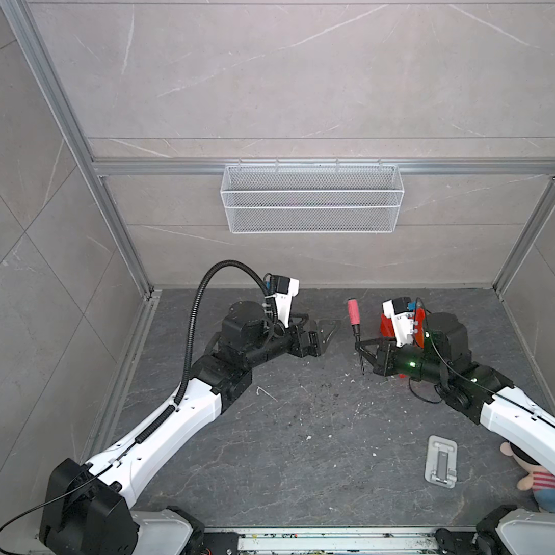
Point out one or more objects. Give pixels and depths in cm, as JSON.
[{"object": "clear plastic holder", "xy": [441, 466], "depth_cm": 84.8}]
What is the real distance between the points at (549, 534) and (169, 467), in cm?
74.7
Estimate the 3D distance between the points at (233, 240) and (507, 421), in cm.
91.1
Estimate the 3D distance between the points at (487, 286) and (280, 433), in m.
0.868
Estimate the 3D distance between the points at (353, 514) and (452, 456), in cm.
26.7
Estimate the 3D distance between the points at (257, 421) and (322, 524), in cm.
27.9
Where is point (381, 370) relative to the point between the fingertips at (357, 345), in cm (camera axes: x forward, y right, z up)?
-9.5, 3.1, -3.9
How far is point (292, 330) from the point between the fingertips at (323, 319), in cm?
10.8
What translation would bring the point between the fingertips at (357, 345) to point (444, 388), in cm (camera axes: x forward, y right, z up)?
-18.4, 11.3, -5.6
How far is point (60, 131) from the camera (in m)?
0.849
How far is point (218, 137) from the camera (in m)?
0.898
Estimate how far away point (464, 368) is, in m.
0.611
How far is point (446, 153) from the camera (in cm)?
93.0
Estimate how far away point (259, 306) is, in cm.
59.7
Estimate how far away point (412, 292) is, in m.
1.236
